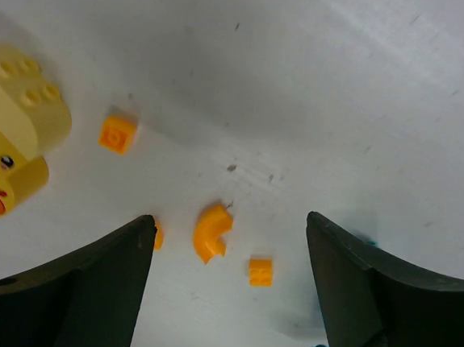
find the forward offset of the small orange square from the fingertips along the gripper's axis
1.2cm
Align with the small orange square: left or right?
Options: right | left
right
